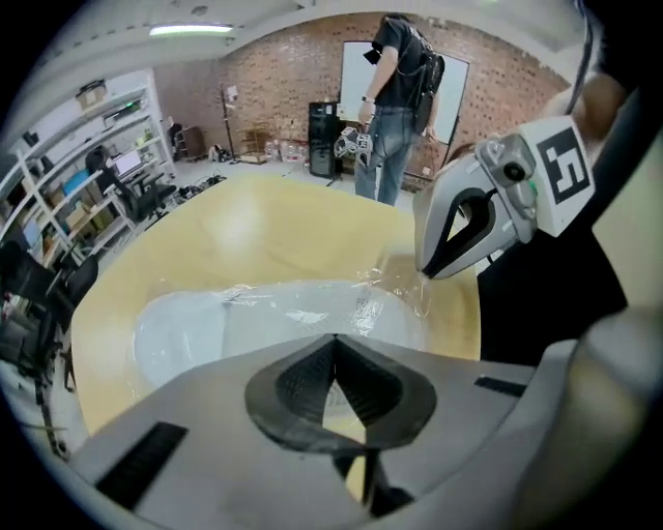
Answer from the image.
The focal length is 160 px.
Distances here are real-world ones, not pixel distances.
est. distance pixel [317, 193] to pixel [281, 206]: 8.6 centimetres.
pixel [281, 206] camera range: 27.6 centimetres.
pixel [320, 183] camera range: 207.2 centimetres.
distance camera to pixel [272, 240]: 21.8 centimetres.
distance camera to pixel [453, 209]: 10.5 centimetres.
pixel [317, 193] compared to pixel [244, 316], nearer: Pixel [244, 316].
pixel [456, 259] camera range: 11.7 centimetres.
